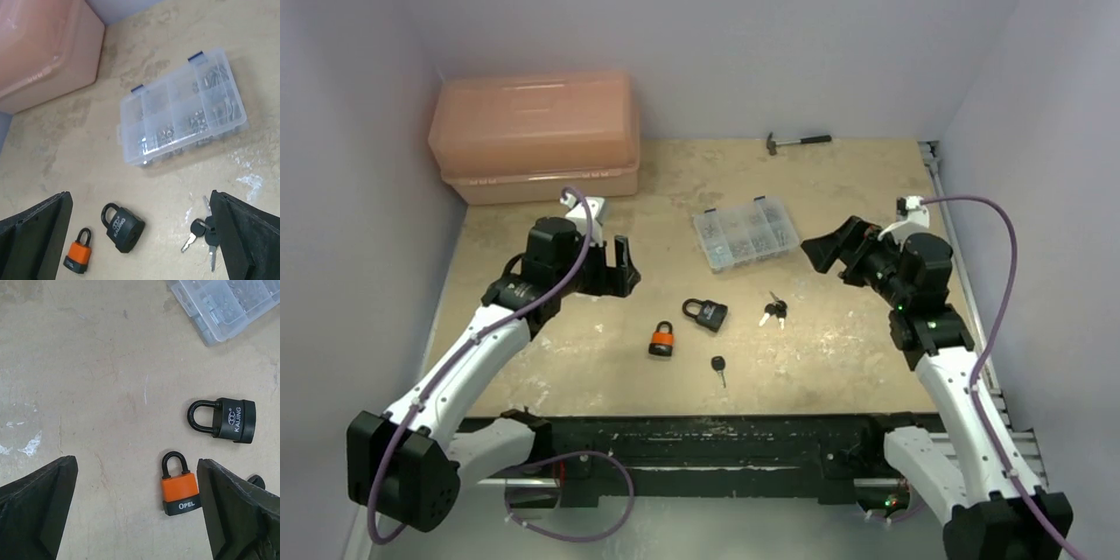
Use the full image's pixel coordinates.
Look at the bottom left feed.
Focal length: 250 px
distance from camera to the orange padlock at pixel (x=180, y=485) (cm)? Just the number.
29.3
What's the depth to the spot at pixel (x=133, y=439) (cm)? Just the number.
30.4
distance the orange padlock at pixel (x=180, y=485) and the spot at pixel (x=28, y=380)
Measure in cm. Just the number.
20.8
